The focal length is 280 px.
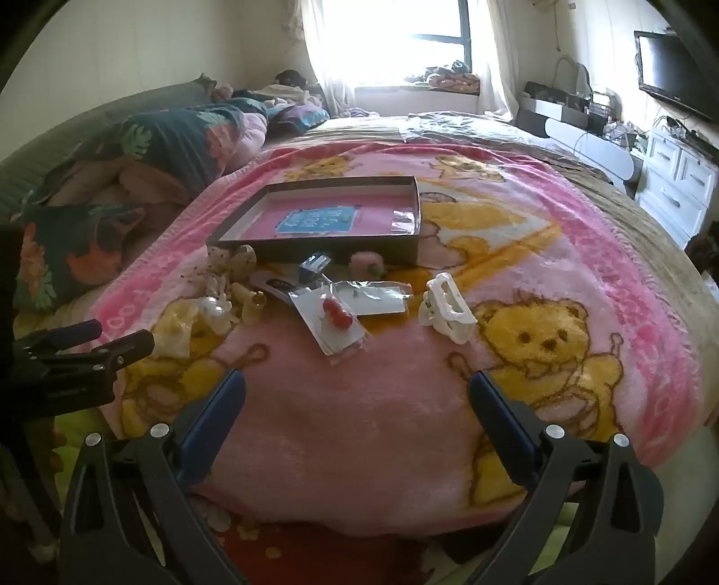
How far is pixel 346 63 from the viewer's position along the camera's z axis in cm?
208.7

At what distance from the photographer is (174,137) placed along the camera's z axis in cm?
48.3

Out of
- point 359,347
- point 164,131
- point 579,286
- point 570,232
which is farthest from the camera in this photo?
point 164,131

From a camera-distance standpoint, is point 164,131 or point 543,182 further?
point 543,182

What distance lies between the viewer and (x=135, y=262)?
426mm

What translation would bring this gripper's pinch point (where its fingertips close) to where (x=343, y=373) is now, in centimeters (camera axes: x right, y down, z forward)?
(-1.3, 2.8, 9.3)

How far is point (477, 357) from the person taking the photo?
0.219 m

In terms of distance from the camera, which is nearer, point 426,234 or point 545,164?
point 426,234

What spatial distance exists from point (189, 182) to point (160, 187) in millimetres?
101

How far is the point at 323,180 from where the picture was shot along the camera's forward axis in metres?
0.504

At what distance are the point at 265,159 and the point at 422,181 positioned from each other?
0.518 meters

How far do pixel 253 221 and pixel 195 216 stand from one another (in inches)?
8.33

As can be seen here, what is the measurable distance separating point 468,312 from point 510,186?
45.2cm

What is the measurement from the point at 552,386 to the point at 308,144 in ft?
3.770

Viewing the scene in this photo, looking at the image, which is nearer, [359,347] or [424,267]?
[359,347]

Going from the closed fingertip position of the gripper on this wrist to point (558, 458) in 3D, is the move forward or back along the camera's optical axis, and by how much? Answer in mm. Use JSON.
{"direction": "back", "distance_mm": 79}

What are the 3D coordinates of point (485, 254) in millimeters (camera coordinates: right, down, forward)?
(171, -54, 338)

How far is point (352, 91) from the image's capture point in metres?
2.266

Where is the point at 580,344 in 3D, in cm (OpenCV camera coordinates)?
(23.1, 5.1, 21.3)

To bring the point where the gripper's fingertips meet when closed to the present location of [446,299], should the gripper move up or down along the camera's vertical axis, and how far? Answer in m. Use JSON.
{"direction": "up", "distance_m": 0.033}

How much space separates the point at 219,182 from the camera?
24.70 inches

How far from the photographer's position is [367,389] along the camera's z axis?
211mm

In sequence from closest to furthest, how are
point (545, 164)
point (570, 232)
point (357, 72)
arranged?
point (570, 232)
point (545, 164)
point (357, 72)

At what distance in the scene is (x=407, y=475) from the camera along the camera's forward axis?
16.4 centimetres

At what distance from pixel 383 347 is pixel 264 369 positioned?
0.107 m

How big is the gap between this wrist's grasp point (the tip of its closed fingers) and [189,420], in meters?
0.081

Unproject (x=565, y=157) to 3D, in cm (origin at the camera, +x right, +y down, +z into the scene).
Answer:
(78.0, -51.6, 71.6)
